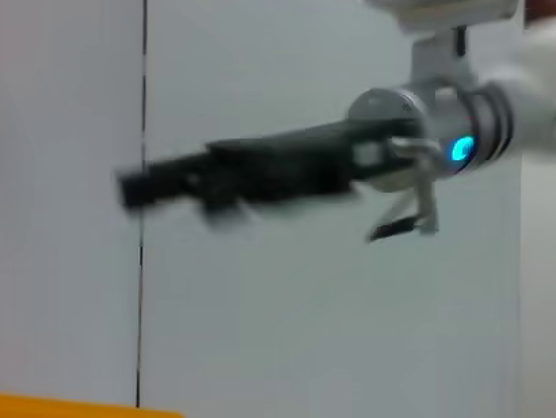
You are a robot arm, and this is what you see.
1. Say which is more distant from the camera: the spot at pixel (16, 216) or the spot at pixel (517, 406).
spot at pixel (517, 406)
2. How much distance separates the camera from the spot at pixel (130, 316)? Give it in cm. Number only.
89.4
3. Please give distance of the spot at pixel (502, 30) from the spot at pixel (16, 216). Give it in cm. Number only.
49.7
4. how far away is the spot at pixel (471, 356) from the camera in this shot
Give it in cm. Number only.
82.0
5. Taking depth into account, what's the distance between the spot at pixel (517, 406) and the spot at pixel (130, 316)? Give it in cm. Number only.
40.8
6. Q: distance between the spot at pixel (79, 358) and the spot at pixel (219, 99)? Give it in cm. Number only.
31.0
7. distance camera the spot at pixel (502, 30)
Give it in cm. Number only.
83.2
